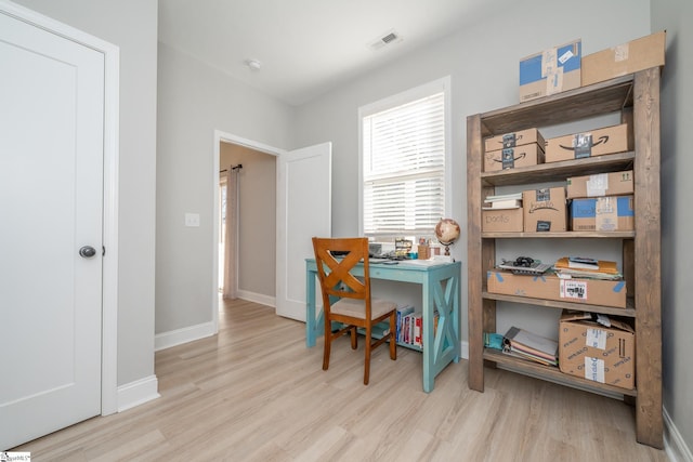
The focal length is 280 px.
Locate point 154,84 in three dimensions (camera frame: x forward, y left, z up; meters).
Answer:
(1.73, 1.19, 0.90)

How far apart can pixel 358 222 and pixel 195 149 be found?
1.77 m

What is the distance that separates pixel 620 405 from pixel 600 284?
779 mm

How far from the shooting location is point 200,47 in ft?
8.40

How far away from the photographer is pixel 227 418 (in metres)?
1.50

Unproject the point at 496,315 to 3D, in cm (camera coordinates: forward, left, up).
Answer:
(210, -112, -63)

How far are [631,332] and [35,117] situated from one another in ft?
10.1

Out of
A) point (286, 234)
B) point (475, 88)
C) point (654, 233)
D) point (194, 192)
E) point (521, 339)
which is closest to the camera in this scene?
point (654, 233)

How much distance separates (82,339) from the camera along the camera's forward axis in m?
1.47

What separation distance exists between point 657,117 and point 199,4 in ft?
9.42

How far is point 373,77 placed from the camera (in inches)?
113

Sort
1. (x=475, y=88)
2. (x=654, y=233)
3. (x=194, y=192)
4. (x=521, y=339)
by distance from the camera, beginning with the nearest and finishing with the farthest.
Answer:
(x=654, y=233)
(x=521, y=339)
(x=475, y=88)
(x=194, y=192)

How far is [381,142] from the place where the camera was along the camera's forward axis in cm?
285

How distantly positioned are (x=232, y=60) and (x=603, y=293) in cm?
341

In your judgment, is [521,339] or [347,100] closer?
[521,339]

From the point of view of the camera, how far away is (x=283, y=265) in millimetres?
3344

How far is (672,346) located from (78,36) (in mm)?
3290

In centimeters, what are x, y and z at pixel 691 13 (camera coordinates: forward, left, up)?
(116, -143, 90)

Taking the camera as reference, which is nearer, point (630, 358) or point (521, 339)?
point (630, 358)

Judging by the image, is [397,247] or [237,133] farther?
[237,133]

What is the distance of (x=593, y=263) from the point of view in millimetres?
1525

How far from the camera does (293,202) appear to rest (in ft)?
10.7

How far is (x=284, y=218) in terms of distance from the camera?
3.36 metres
